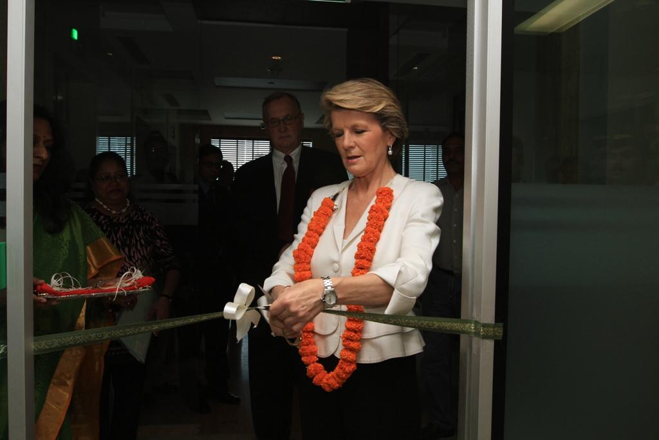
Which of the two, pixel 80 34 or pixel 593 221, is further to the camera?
pixel 80 34

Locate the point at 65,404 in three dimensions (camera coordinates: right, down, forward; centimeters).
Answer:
(-90, 63, 216)

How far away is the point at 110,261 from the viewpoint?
2439mm

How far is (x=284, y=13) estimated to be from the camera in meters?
3.80

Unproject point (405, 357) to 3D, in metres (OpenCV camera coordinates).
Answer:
(0.23, 0.42, 1.93)

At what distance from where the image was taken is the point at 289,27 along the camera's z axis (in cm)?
380

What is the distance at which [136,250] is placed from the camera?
2998 mm

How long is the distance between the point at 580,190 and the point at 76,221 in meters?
1.76

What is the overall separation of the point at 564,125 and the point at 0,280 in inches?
69.8

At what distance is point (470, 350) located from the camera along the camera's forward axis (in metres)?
1.92

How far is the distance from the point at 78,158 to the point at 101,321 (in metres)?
1.30

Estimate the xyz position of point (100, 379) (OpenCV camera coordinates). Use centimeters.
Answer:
(-93, 64, 255)

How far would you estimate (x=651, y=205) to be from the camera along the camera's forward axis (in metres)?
2.14

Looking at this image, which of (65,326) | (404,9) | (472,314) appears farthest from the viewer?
(404,9)

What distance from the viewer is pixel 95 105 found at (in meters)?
3.66

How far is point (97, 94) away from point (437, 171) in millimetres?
2005

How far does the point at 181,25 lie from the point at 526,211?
104 inches

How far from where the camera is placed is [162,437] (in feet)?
12.1

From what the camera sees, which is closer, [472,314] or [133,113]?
[472,314]

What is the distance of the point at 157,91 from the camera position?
381 centimetres

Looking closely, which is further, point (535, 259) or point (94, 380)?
point (94, 380)

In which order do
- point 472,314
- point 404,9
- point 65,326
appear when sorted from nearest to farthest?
1. point 472,314
2. point 65,326
3. point 404,9

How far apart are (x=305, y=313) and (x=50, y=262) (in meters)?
1.01
